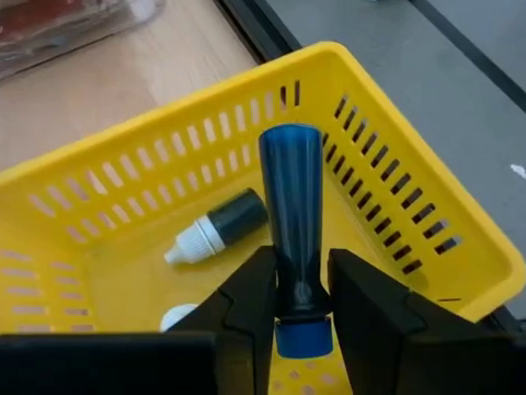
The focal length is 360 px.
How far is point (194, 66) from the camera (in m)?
0.211
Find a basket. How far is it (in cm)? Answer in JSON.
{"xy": [407, 221], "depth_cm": 13.6}
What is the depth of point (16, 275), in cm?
11.9
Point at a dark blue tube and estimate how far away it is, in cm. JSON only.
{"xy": [294, 224], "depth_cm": 9.6}
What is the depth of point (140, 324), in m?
0.148
